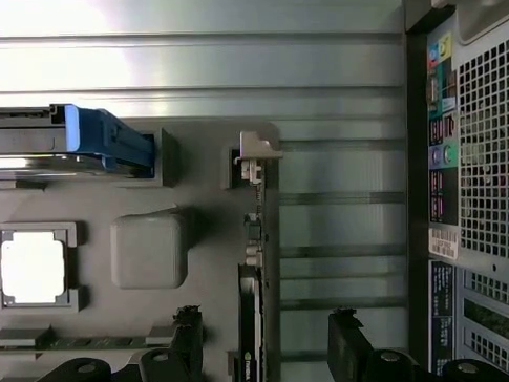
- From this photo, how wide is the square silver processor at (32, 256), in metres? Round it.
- Approx. 0.04 m.
